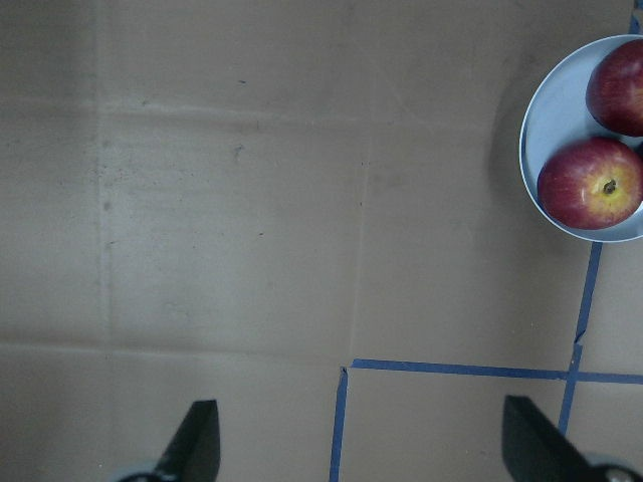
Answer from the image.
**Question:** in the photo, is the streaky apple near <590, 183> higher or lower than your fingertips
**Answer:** higher

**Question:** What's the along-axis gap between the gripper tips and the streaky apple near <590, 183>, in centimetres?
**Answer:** 22.7 centimetres

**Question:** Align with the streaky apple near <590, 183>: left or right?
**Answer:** right

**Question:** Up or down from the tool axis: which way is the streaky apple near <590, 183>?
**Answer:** up

